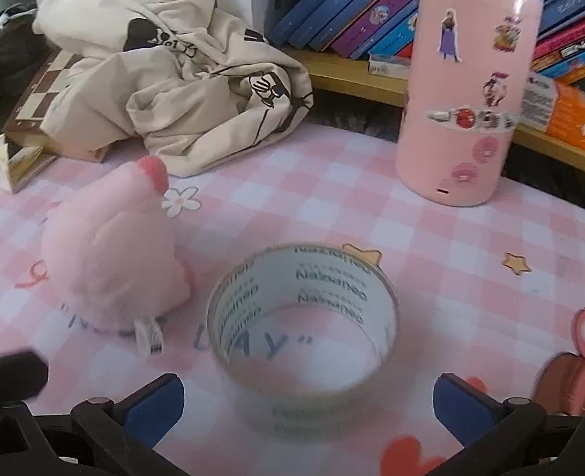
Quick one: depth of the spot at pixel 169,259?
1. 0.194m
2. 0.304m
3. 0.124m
1. 0.194m
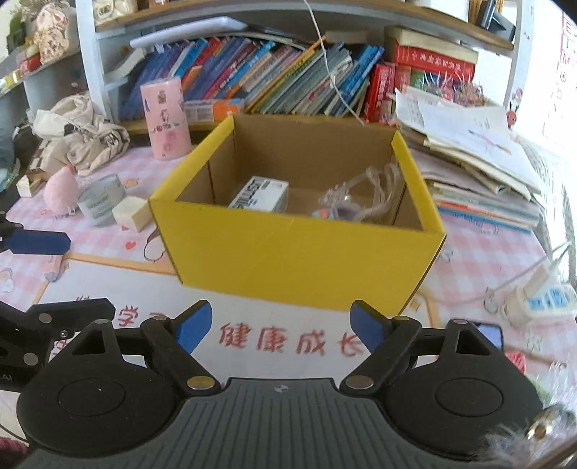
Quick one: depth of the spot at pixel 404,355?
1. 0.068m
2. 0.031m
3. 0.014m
1. 0.068m
